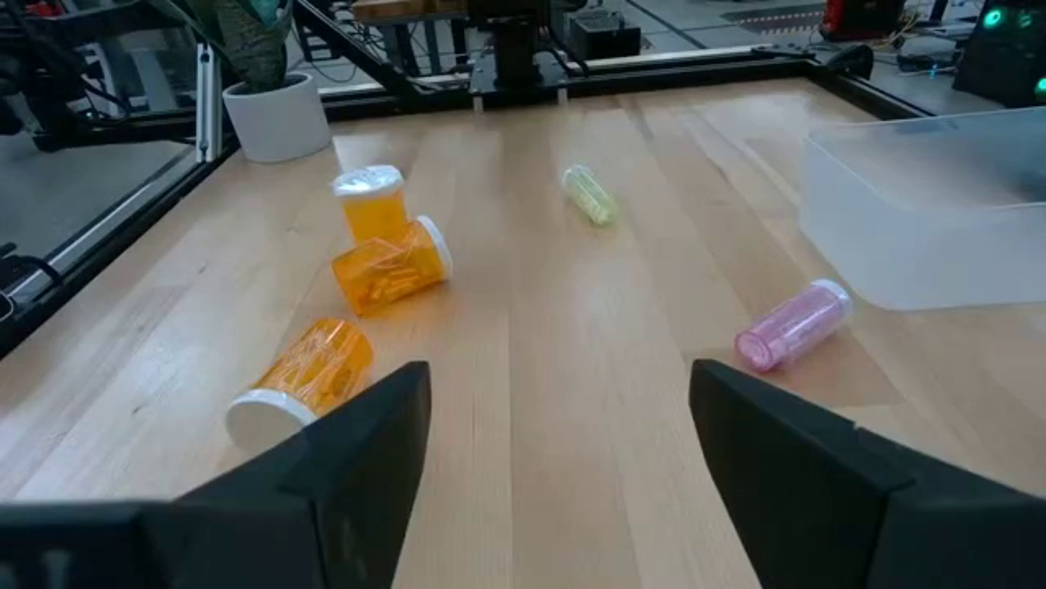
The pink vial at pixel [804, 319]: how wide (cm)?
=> 2.6
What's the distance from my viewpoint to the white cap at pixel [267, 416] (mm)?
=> 232
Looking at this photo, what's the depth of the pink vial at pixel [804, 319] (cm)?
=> 27.4
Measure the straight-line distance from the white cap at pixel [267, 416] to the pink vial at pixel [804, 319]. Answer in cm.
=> 26.5
